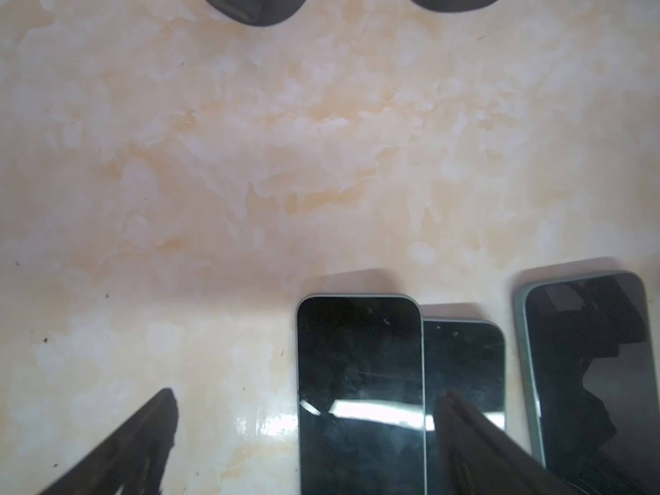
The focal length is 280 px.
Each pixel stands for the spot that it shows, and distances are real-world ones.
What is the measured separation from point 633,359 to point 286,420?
0.208 meters

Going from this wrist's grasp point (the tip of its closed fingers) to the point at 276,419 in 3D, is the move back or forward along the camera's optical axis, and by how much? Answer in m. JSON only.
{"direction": "forward", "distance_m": 0.076}

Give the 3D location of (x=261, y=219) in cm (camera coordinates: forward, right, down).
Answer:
(17.1, -4.4, -1.6)

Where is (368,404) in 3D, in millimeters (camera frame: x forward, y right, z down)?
(167, 22, 87)

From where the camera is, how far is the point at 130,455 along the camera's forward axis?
65 mm

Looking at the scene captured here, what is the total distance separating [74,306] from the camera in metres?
0.160

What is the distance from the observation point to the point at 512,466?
0.066 meters

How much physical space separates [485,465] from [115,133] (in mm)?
231

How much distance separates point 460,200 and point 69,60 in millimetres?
261

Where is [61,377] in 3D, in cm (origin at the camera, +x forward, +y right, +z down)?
(15.9, -16.9, 7.6)

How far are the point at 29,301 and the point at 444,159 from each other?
0.274 metres

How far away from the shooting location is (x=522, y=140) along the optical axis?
185 millimetres

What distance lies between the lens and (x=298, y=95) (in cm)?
17.4

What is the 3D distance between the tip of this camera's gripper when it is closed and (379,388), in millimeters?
87

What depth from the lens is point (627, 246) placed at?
0.619 feet

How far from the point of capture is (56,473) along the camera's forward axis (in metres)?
0.158

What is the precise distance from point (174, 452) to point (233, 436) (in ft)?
0.125

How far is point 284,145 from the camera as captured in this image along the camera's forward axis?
17.3cm

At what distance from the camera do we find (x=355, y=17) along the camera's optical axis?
0.178 m

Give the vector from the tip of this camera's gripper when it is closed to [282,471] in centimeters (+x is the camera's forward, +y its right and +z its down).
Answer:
(7.5, -2.1, 7.8)

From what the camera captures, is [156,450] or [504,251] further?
[504,251]

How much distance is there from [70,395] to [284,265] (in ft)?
0.507

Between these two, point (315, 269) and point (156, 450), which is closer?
point (156, 450)

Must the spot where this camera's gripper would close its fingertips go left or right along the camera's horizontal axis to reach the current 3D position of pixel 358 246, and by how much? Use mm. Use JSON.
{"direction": "right", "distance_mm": 26}

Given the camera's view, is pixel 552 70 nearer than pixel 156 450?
No
